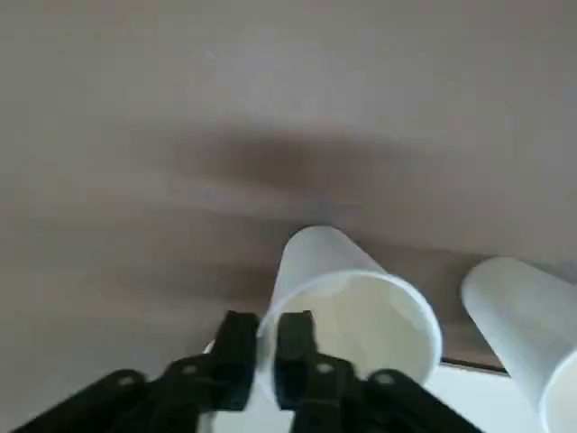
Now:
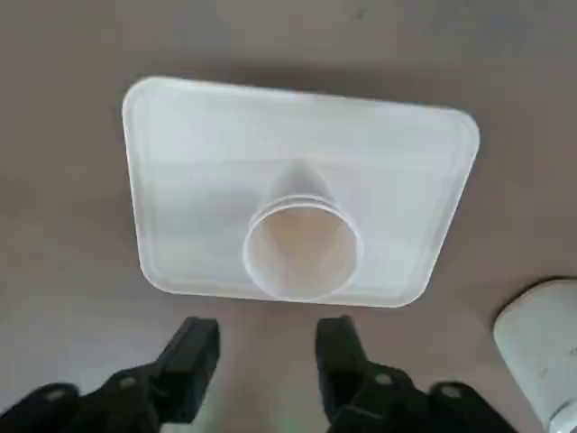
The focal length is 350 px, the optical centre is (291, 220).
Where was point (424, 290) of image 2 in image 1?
out of view
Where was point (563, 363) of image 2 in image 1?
out of view
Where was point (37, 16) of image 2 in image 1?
[135, 264]
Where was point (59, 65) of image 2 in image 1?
[143, 306]
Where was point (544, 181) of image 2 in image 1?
out of view
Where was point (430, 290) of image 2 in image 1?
out of view
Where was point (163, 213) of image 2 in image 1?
out of view
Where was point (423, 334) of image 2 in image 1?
out of view
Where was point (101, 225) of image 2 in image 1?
out of view
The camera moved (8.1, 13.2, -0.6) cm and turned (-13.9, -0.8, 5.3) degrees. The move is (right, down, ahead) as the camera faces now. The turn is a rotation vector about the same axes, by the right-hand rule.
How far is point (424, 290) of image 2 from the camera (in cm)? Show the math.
Same point in image 1: out of view, so can't triangulate
Estimated depth ≈ 39.2 cm
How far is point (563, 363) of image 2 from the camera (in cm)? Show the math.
Same point in image 1: out of view, so can't triangulate
Estimated depth ≈ 32.0 cm
